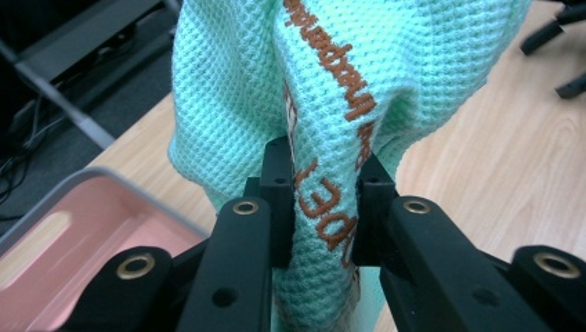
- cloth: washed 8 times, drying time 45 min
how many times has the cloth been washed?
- 8 times
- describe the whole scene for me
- a black two-fingered gripper is pinching a mint-green textured cloth with brown stitched letters on it. below is a light wood-look surface with a pink container on the left. a dark floor area with some cables shows at the upper left, and some black objects sit at the upper right edge.
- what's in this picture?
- a black gripper is holding up a mint-green waffle-textured cloth with brown lettering above a light wood surface.
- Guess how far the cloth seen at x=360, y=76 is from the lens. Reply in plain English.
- That's 0.074 metres.
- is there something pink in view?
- yes, there is
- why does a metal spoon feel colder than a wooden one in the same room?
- metal conducts heat away from your hand faster than wood does.
